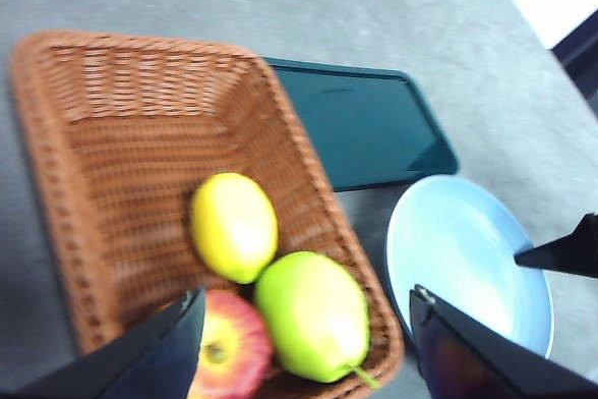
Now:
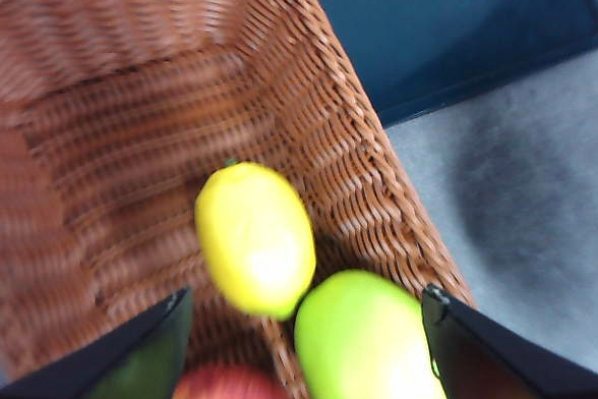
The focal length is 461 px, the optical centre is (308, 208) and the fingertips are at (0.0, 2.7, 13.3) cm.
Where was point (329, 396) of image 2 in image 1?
[281, 321]
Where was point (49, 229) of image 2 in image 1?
[76, 200]
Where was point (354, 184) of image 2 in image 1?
[302, 208]
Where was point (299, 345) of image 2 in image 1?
[259, 296]
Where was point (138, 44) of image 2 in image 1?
[158, 101]
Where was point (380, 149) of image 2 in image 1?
[323, 184]
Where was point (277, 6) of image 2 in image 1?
[256, 96]
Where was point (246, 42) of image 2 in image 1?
[229, 117]
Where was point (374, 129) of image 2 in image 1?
[320, 172]
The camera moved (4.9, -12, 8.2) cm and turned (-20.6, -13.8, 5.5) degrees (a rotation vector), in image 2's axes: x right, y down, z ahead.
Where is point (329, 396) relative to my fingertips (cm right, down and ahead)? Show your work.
In image 1: (281, 321)
Lens distortion: small
With the camera's turn undone = (281, 321) rotated by (20.6, 13.8, -5.5) degrees = (396, 149)
Parallax in y = 149 - 396 = -247 px
Pixels from centre = 149 - 208 = -59 px
Depth = (focal length * move down - pixels from centre * move ahead) / parallax = (461 * (-12) - (-59) * 8.2) / (-247) = (-5532 - (-483.8)) / (-247) = -5048.2 / (-247) = 20.4 cm
Right of the camera = (x - centre x) * depth / focal length = (329 - 308) * 20.4 / 461 = 0.9 cm
Down from the camera = (y - centre y) * depth / focal length = (396 - 208) * 20.4 / 461 = 8.3 cm
From the fingertips = (right, down, depth) - fingertips = (0.9, 8.3, 20.4) - (0.0, 2.7, 13.3) = (0.9, 5.6, 7.1) cm
If I closed now, would that point be between the fingertips? no
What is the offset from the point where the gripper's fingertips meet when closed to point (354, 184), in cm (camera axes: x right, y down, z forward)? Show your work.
In image 1: (302, 208)
Lens distortion: small
With the camera's turn undone = (302, 208) rotated by (20.6, 13.8, -5.5) degrees = (411, 27)
Parallax in y = 27 - 184 = -157 px
Pixels from centre = 27 - 208 = -181 px
Depth = (focal length * move down - pixels from centre * move ahead) / parallax = (461 * (-12) - (-181) * 8.2) / (-157) = (-5532 - (-1484.2)) / (-157) = -4047.8 / (-157) = 25.8 cm
Right of the camera = (x - centre x) * depth / focal length = (354 - 308) * 25.8 / 461 = 2.6 cm
Down from the camera = (y - centre y) * depth / focal length = (184 - 208) * 25.8 / 461 = -1.3 cm
From the fingertips = (right, down, depth) - fingertips = (2.6, -1.3, 25.8) - (0.0, 2.7, 13.3) = (2.6, -4.0, 12.5) cm
If I closed now, would that point be between the fingertips? no
